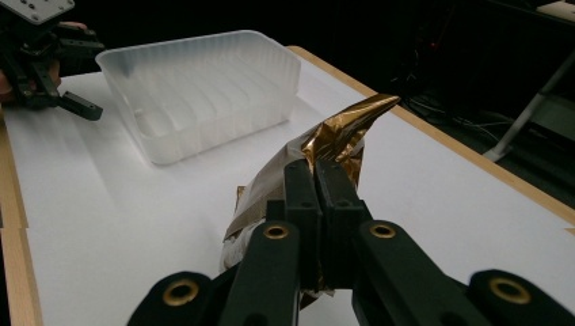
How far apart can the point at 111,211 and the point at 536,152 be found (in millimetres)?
2121

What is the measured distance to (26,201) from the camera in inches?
11.77

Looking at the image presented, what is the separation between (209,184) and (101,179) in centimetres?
12.1

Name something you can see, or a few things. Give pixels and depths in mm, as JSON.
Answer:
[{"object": "pouch", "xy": [339, 139], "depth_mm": 128}]

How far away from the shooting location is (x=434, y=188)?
39.5cm

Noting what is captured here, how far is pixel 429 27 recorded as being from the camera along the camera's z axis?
5.698ft

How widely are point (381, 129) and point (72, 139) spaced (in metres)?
0.44

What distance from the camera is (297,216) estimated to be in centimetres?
7.7

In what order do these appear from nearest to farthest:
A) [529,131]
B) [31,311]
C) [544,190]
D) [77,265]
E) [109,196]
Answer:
[31,311] < [77,265] < [109,196] < [544,190] < [529,131]

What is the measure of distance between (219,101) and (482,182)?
41.1 centimetres

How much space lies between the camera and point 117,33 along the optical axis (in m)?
1.10

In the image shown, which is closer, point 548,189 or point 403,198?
point 403,198

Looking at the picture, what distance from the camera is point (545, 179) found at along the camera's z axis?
59.52 inches

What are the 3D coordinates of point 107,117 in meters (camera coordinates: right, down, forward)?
(-0.253, -0.064, 0.414)

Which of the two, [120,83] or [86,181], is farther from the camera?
[120,83]

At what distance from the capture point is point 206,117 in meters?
0.45

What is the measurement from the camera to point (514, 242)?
346mm

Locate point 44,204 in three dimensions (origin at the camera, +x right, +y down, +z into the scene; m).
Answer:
(-0.249, 0.043, 0.300)
